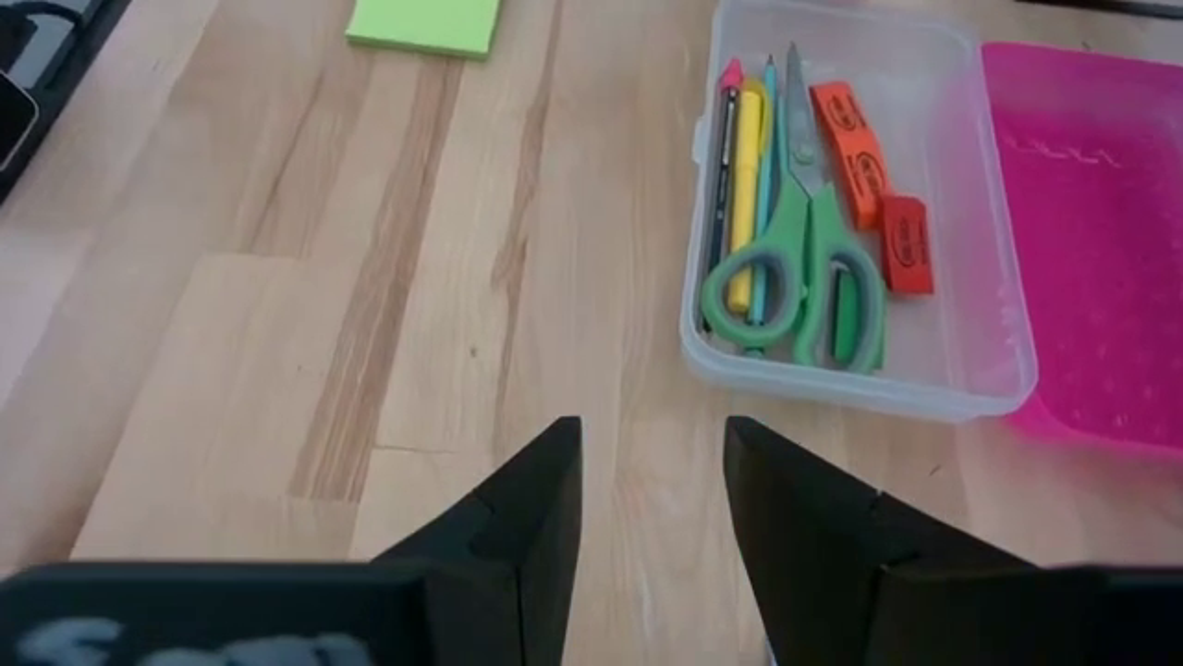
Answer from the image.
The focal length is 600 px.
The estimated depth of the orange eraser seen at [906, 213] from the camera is 0.279 meters.
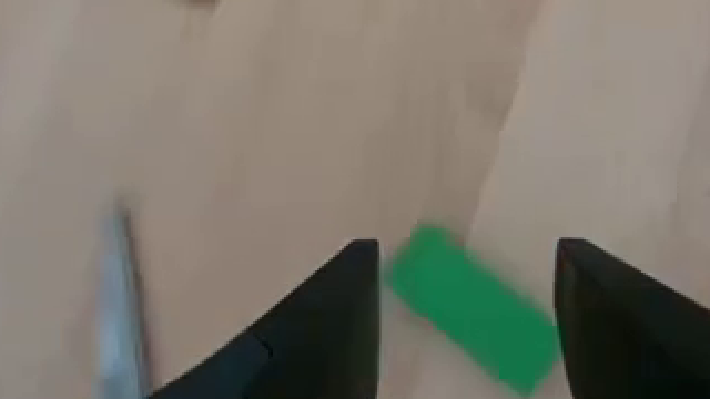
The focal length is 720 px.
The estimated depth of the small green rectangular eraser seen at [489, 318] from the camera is 0.183 meters.
